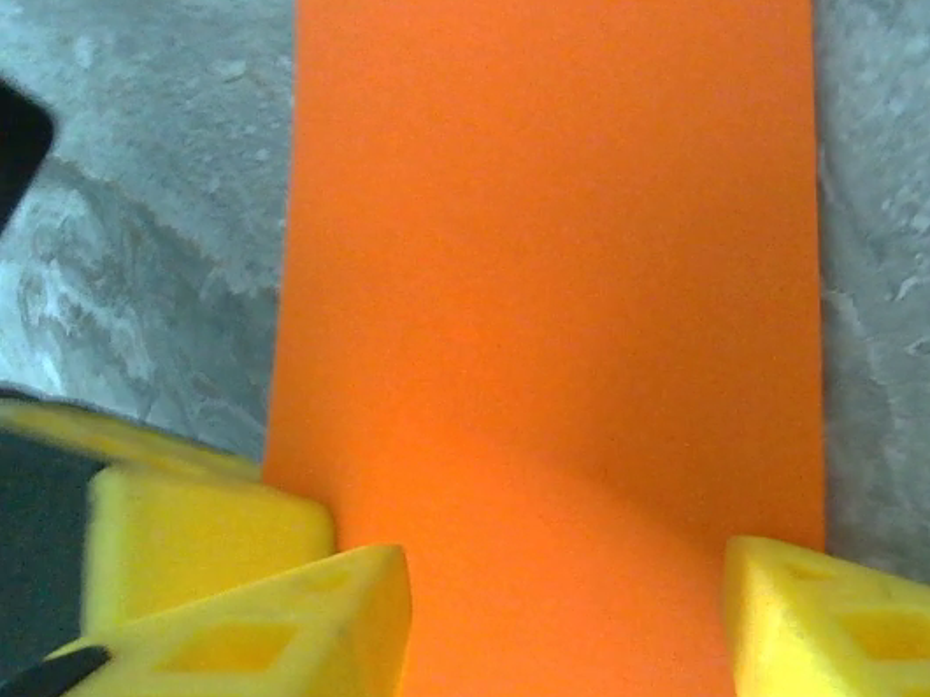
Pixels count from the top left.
Is the orange sheet at <548, 374> less than 5 centimeters away from the gripper tips or not?
yep
